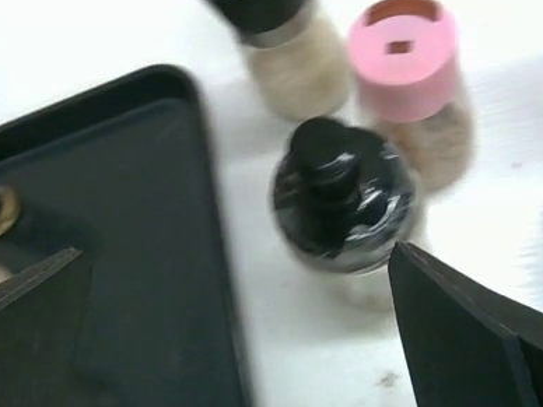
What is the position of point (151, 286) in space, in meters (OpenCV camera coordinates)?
(-0.077, 0.053, 0.351)

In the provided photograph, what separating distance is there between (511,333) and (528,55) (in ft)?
0.95

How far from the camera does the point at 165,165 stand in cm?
38.0

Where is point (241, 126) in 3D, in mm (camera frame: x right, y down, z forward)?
(-21, -52, 372)

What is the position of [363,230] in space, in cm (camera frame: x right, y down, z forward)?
(3.5, 1.0, 21.4)

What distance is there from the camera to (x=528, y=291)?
285 mm

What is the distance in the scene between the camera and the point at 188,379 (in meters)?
0.32

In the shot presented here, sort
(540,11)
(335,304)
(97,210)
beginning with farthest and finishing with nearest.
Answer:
1. (97,210)
2. (540,11)
3. (335,304)

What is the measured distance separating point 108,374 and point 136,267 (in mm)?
68

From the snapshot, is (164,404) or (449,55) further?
(164,404)

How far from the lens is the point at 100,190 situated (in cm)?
39.0

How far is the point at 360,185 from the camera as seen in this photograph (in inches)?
8.24

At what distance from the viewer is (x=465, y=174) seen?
316 mm

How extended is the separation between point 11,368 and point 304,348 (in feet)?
0.74

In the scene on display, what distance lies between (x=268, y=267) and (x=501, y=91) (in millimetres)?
173

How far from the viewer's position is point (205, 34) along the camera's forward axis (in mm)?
411

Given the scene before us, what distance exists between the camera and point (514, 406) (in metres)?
0.08

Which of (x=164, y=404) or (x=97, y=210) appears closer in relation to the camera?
(x=164, y=404)

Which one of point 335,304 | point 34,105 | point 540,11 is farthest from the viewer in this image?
point 34,105

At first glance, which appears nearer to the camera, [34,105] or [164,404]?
[164,404]

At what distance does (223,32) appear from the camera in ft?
1.33

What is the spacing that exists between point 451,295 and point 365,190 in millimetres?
109

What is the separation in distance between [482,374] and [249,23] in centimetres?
21.7
